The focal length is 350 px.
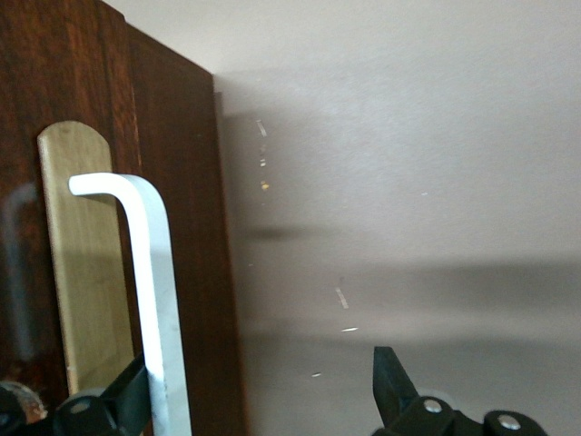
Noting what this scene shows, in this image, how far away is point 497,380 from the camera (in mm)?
232

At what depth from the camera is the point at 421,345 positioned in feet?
0.81

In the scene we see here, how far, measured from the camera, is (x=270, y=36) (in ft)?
0.85

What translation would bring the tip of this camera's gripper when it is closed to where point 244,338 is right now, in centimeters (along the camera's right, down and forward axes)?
(-3.0, 3.3, 12.4)

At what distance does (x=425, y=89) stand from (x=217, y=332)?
0.721ft

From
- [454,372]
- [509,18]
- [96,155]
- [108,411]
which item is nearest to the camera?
[108,411]

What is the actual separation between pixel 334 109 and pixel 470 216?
11.7 centimetres

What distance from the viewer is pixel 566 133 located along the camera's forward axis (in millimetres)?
208

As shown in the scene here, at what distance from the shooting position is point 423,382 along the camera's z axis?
247 millimetres

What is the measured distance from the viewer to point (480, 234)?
0.746 feet

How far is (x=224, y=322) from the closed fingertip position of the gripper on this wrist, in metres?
0.11

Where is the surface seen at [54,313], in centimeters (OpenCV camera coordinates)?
(-8.9, 3.4, 13.0)

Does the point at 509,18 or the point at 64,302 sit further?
the point at 509,18

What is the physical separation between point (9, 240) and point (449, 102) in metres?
0.24

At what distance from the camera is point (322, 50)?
0.814 feet

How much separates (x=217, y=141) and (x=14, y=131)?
159 millimetres

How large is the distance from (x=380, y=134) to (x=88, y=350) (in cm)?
20.7

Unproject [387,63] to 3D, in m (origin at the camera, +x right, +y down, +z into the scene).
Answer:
(0.063, -0.107, 0.236)

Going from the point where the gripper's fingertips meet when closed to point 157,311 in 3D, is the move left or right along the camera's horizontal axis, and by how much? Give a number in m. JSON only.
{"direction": "left", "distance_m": 0.036}

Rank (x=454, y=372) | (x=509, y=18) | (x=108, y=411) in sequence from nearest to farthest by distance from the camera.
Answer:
1. (x=108, y=411)
2. (x=509, y=18)
3. (x=454, y=372)

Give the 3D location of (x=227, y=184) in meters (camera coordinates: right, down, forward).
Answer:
(-0.052, -0.029, 0.280)

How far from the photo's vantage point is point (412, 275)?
0.798 ft

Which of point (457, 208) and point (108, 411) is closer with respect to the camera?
point (108, 411)

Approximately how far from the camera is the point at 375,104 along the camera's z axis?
9.46 inches

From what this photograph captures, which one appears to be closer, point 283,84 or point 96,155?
point 96,155

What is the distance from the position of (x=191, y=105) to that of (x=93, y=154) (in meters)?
0.11

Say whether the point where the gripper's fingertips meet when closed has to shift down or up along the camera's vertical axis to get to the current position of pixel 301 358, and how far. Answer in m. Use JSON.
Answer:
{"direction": "down", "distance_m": 0.045}
